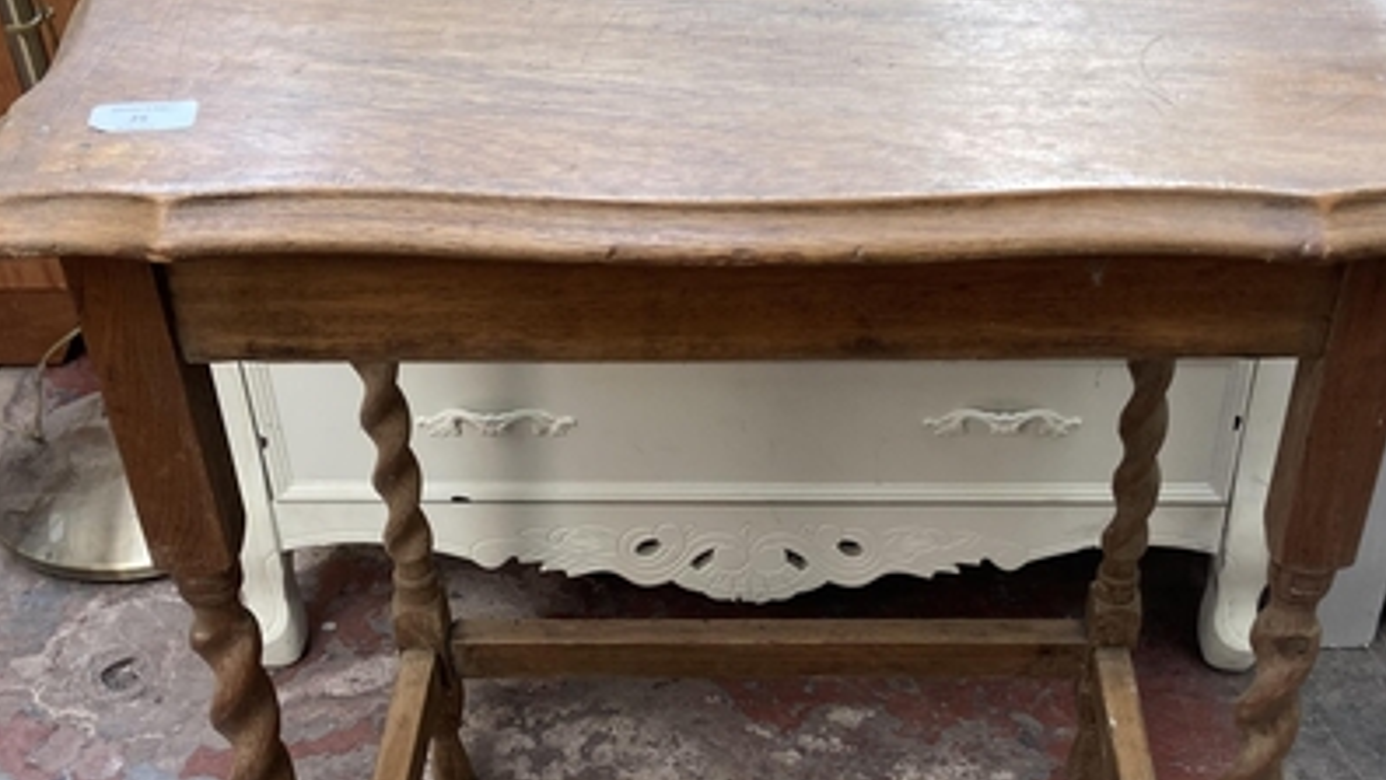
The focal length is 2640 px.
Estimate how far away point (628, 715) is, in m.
1.82
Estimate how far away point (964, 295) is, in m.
1.21
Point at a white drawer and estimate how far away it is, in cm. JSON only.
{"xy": [750, 431], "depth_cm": 172.8}
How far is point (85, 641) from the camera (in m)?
1.88
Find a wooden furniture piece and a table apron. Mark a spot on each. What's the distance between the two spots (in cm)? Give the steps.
Wooden furniture piece: at (754, 211), depth ≈ 116.3 cm
Table apron: at (740, 306), depth ≈ 121.0 cm
Offset across the image ≈ 3.9 cm
Depth offset = 121.0 − 116.3 = 4.7 cm
Distance = √(offset across the image² + depth offset²) = √(3.9² + 4.7²) = 6.1 cm
